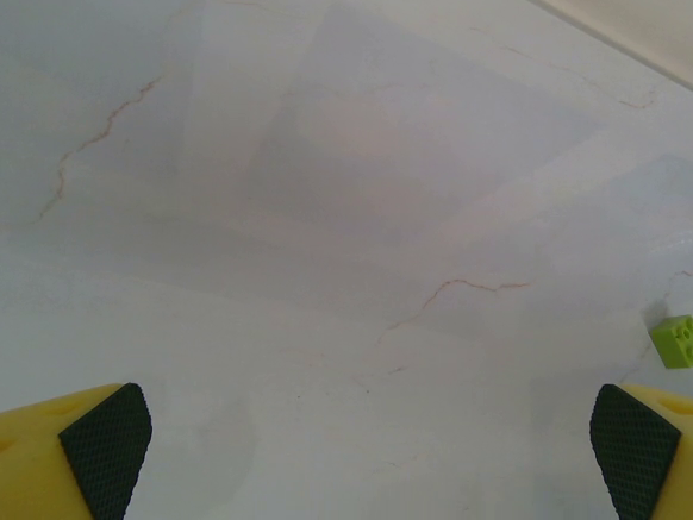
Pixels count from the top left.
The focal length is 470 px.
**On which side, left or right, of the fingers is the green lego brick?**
Right.

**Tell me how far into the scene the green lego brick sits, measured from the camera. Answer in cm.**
Approximately 35 cm.

